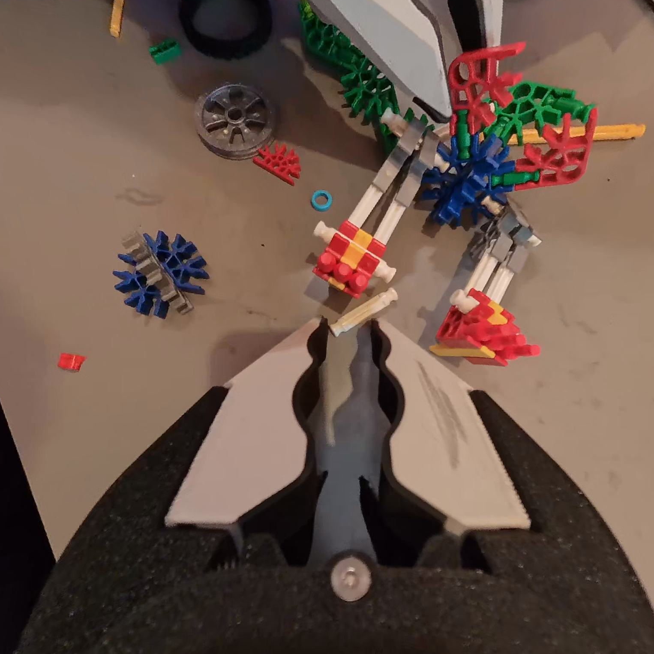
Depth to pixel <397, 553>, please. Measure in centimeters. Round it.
13 centimeters

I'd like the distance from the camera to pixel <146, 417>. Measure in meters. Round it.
0.15 meters

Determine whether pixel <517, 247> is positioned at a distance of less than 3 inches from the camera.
no

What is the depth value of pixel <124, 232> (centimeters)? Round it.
17 centimeters

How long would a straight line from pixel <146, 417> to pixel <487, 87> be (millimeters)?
178 millimeters

